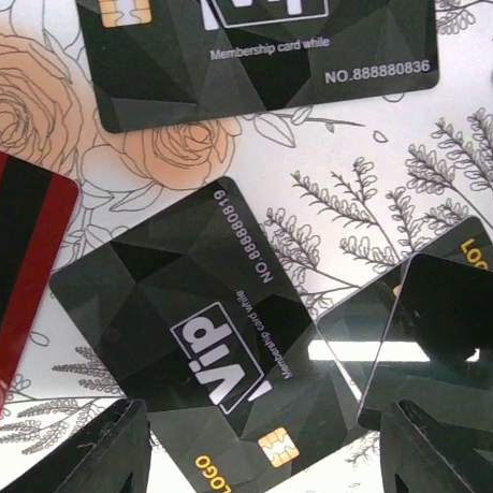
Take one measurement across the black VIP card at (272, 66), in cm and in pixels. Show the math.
Actual size ≈ 8.5 cm
Endpoints: (90, 66), (437, 66)
Size in pixels = 437 - 90 = 347 px
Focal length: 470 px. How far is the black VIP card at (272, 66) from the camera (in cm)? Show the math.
Distance from the camera = focal length × actual size / size in pixels = 470 × 8.5 / 347 = 11.5 cm
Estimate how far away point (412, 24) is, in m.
0.115
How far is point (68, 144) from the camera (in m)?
0.111
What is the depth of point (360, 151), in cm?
12.0
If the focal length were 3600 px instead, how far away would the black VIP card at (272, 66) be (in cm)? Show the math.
Distance from the camera = focal length × actual size / size in pixels = 3600 × 8.5 / 347 = 88.2 cm
